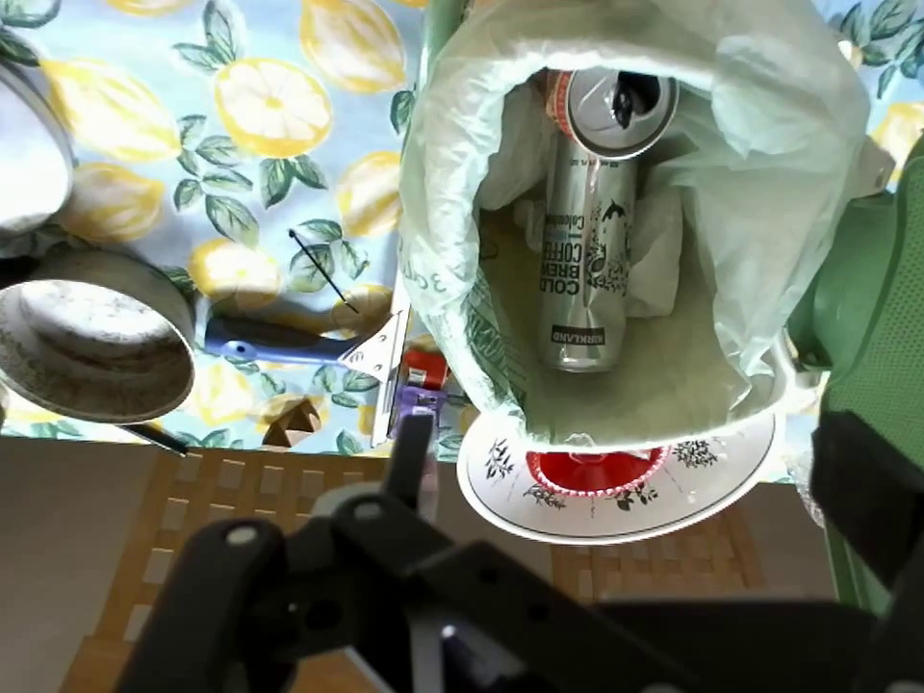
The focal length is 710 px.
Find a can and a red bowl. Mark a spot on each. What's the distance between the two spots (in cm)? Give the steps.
Can: pixel (592, 184), depth ~ 43.5 cm
Red bowl: pixel (571, 473), depth ~ 75.9 cm
Difference in the image plane ~ 23.5 cm
Depth difference = 75.9 - 43.5 = 32.4 cm
Total distance = sqrt(difference in the image plane**2 + depth difference**2) = sqrt(23.5**2 + 32.4**2) = 40.0 cm
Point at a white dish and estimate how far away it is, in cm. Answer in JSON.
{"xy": [707, 474], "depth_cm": 78.4}
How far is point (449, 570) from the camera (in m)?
0.092
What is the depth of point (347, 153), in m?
0.533
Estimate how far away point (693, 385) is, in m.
0.445
